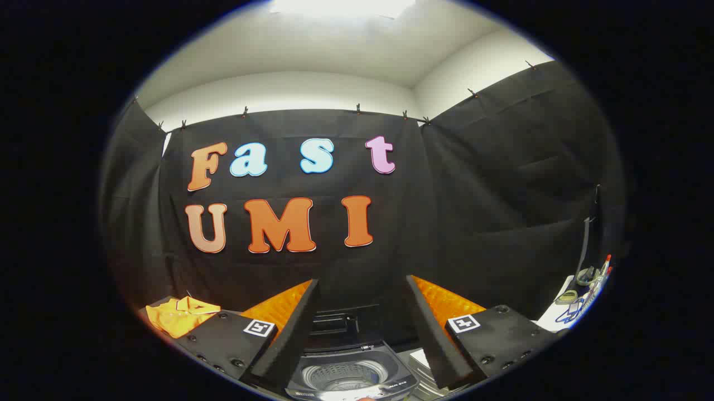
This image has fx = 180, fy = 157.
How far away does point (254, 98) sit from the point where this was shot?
approximately 44.0 inches
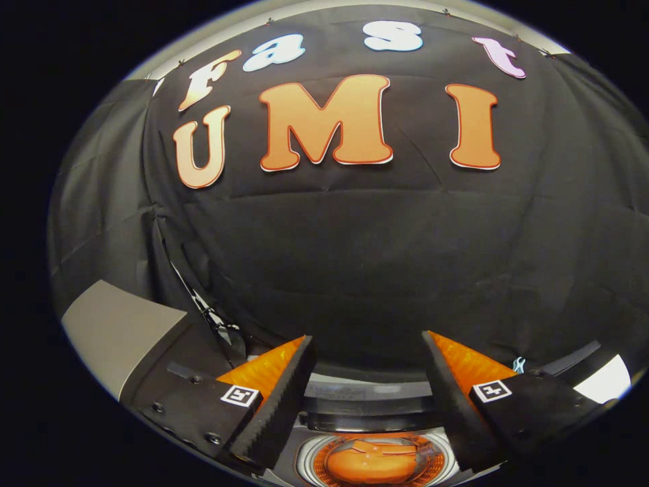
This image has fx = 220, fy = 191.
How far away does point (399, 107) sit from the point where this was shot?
approximately 17.3 inches
